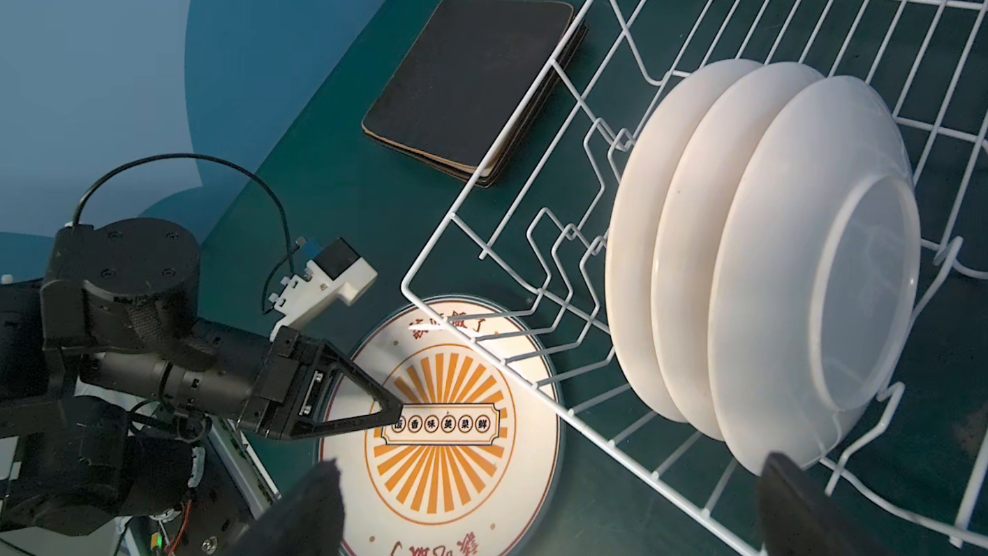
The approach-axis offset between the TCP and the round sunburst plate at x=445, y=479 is 18.8 cm.
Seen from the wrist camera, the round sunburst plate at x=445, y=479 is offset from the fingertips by 7.4 cm to the left.
